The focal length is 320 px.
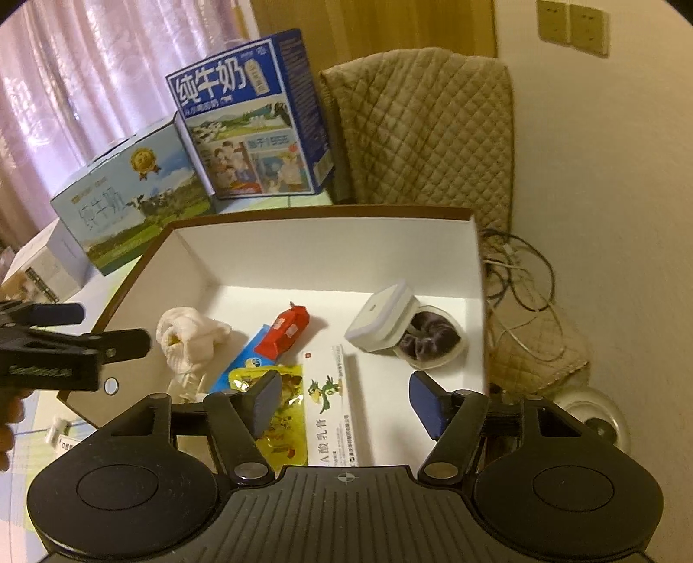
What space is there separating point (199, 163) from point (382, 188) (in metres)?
0.362

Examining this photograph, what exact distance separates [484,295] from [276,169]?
42.4 centimetres

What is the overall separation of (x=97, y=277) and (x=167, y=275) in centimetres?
34.8

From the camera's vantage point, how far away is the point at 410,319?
285 millimetres

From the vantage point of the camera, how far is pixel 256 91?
394mm

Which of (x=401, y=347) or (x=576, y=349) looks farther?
(x=576, y=349)

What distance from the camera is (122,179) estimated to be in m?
0.425

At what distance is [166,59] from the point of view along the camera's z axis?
91.2cm

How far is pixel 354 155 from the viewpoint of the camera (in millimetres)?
580

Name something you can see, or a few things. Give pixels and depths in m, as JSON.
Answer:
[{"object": "box", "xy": [330, 212], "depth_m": 0.292}]

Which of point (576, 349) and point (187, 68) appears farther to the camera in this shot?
point (576, 349)

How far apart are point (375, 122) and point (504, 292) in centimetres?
49.2

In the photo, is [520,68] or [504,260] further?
[504,260]

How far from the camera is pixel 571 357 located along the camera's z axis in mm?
575

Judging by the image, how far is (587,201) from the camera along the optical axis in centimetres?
48.5

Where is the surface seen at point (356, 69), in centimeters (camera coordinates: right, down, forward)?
(2.0, -41.0, 47.3)

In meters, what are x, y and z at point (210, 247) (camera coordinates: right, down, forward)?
(-0.162, -0.064, 0.364)

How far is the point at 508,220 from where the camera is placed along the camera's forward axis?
77.2 centimetres
